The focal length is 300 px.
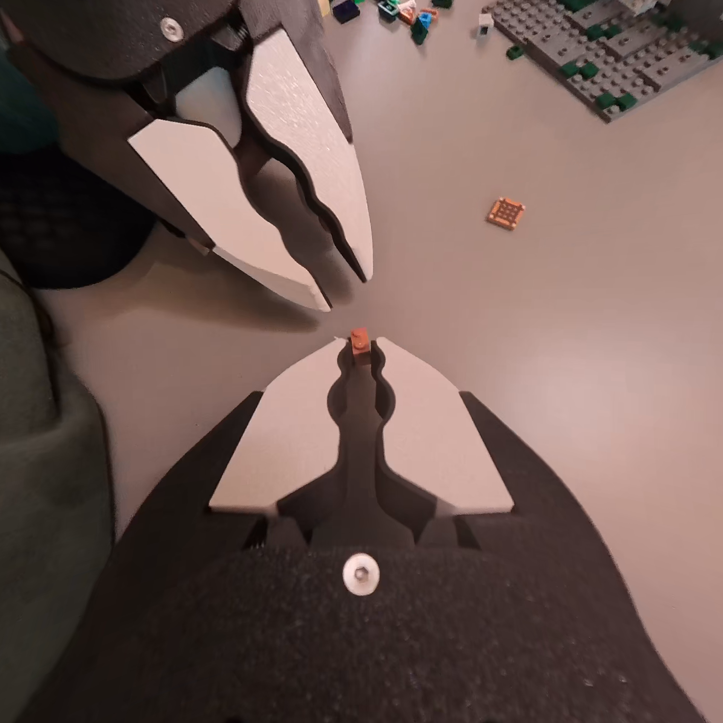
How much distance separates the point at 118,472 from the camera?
16.0 centimetres

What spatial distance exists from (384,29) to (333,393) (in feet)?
0.948

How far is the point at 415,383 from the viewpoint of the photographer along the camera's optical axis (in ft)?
0.324

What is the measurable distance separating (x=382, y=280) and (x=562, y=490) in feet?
0.443

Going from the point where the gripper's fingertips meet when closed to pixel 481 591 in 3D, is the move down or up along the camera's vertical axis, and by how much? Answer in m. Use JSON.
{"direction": "down", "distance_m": 0.045}

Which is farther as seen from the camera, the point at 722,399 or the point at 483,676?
the point at 722,399

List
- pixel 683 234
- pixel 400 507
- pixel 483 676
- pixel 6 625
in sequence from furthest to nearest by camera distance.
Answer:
pixel 683 234
pixel 6 625
pixel 400 507
pixel 483 676

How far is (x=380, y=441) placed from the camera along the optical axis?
0.079 m

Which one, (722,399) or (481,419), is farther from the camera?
(722,399)

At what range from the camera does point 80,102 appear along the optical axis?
9.7 cm

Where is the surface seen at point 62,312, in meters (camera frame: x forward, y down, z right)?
(0.190, -0.031, -0.187)

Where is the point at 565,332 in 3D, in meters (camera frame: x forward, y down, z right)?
(0.156, -0.015, 0.105)

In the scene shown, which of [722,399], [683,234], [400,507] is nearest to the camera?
[400,507]

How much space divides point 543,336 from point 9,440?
0.808ft

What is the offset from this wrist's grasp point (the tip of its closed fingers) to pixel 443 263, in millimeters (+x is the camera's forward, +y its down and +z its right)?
(29, -48, 47)

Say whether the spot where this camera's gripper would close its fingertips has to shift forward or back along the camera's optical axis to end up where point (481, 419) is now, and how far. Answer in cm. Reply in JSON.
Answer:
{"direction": "back", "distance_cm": 5.9}

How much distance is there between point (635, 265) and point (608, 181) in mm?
55

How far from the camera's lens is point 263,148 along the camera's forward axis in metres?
0.123

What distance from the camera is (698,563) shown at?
12.6 cm

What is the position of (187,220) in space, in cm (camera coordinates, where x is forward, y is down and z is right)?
(11.5, -5.3, -6.6)

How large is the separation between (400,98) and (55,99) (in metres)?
0.193

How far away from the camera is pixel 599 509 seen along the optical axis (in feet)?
0.441

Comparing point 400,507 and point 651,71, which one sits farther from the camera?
point 651,71

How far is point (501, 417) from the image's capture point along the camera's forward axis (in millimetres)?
149

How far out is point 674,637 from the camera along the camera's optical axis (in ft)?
0.395

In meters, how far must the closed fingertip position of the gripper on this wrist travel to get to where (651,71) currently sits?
0.244

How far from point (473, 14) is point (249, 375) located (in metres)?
0.300
